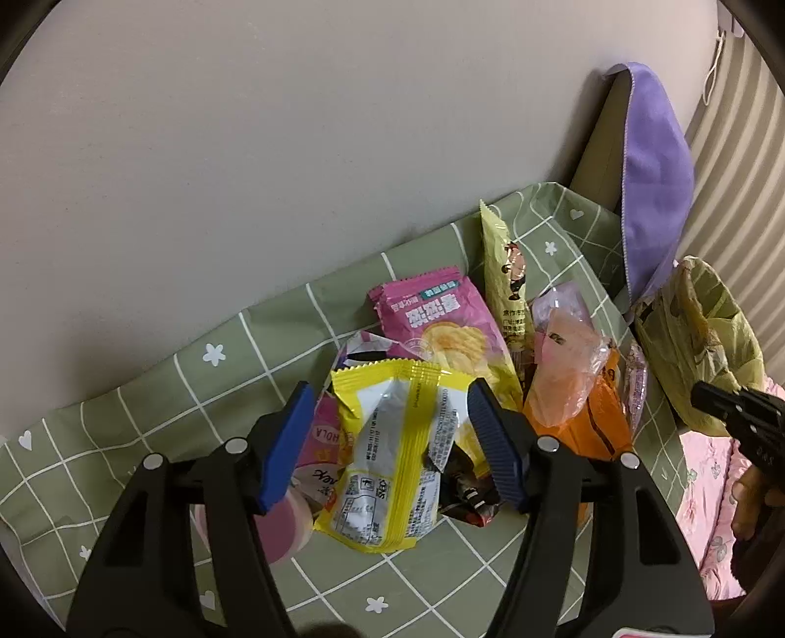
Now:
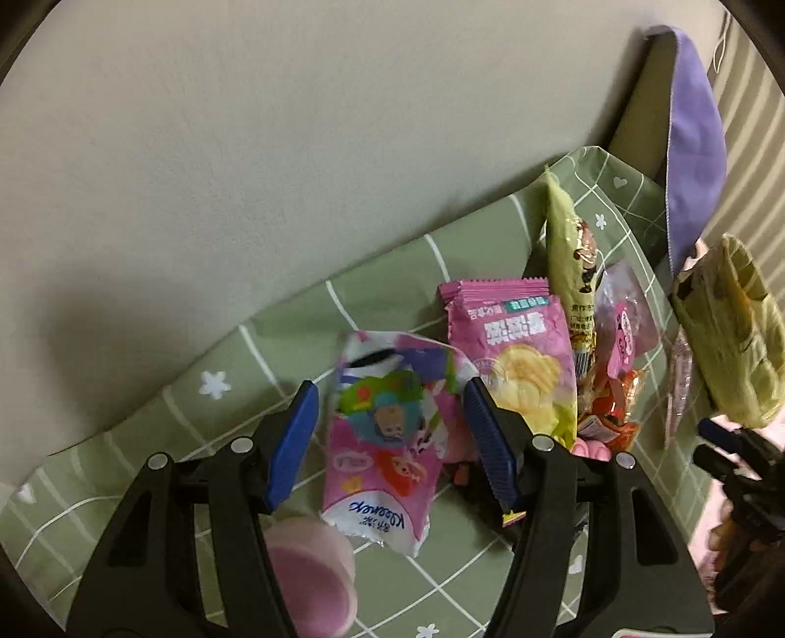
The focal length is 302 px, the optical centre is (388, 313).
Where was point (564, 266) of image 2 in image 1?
[494, 279]
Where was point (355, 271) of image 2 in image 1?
[328, 277]
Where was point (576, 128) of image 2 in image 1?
[534, 168]
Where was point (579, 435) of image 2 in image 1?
hidden
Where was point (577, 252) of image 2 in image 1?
[505, 266]
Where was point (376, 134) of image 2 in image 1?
[345, 178]
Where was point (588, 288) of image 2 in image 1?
[516, 296]
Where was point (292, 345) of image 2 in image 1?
[277, 331]
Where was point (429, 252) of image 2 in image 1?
[383, 266]
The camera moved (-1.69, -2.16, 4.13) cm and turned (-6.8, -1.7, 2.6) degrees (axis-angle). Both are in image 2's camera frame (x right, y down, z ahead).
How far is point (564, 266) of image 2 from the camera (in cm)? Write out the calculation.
In image 1: (494, 279)
Lens distortion: too large to triangulate
Estimated depth ~ 12.8 cm
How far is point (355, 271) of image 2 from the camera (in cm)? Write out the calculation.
In image 1: (328, 277)
Lens distortion: small
Without the rotation = (328, 277) rotated by (6.8, 1.7, -2.6) degrees = (334, 243)
Parallax in y = 243 - 271 = -28 px
Pixels from centre = 243 - 313 = -70 px
Depth = (focal length * move down - pixels from centre * move ahead) / parallax = (302 * (-2.16) - (-70) * 4.13) / (-28) = (-652.32 - (-289.1)) / (-28) = -363.22 / (-28) = 13.0 cm
